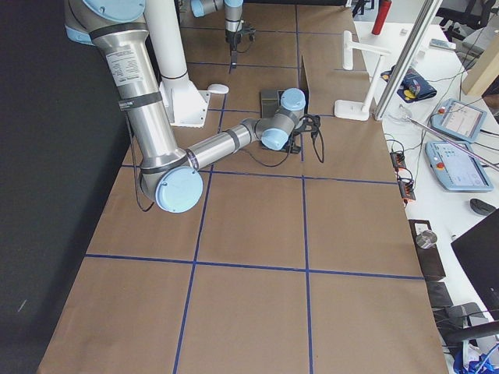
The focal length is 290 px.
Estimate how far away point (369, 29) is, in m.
2.148
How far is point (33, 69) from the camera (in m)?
0.821
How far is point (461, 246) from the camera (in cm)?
98.0
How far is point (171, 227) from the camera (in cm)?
110.2
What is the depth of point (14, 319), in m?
0.853
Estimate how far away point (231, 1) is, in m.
1.188
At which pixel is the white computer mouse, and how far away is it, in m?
(216, 88), 1.553 m
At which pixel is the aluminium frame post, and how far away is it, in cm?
(426, 12), 102.3 cm
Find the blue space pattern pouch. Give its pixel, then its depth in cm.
(413, 87), 172.0 cm
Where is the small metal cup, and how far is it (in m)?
(426, 238), 1.086 m
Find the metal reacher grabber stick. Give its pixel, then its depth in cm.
(403, 114), 162.2 cm
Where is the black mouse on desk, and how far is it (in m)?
(481, 207), 1.249 m
